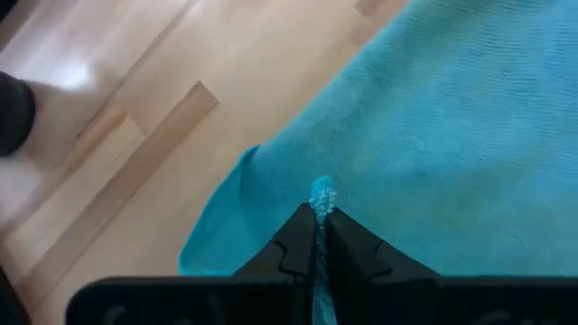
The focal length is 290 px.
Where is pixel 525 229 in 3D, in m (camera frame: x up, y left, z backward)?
(-0.030, -0.109, -0.135)

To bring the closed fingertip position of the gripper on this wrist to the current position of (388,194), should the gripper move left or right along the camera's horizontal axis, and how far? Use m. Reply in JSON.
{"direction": "right", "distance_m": 0.040}

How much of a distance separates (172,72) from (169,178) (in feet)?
0.237

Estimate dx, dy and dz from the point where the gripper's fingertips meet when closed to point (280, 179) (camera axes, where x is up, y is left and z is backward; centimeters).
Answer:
(1.2, 1.6, -4.9)

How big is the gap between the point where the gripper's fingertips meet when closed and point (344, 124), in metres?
0.064

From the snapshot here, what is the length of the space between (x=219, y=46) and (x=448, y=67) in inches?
5.41

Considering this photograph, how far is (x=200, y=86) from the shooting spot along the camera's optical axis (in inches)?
7.55

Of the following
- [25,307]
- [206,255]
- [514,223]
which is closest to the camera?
[514,223]

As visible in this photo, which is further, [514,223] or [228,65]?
[228,65]

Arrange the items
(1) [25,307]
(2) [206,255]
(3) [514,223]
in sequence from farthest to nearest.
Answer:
(1) [25,307] → (2) [206,255] → (3) [514,223]

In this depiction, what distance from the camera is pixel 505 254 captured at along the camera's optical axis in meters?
0.136

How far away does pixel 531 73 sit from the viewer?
5.58 inches

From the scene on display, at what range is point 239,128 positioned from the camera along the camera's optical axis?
18.1 centimetres

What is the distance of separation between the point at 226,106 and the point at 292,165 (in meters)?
0.062

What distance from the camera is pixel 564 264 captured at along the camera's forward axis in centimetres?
13.0

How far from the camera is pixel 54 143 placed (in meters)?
0.218

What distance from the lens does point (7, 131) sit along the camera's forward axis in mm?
211

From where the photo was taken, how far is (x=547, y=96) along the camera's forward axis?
13.9 centimetres

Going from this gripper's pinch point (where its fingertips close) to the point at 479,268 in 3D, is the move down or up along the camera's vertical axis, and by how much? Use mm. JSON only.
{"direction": "down", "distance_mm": 30}

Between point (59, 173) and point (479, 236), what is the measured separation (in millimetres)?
273

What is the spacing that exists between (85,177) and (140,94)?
0.072 meters

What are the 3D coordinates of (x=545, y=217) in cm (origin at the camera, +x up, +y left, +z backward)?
(-2.4, -11.7, -13.4)

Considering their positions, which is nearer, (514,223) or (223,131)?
(514,223)

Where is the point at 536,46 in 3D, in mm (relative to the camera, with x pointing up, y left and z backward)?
(59, -120, -143)

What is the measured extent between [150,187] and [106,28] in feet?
0.422

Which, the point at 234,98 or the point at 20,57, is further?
the point at 20,57

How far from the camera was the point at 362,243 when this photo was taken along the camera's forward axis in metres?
0.073
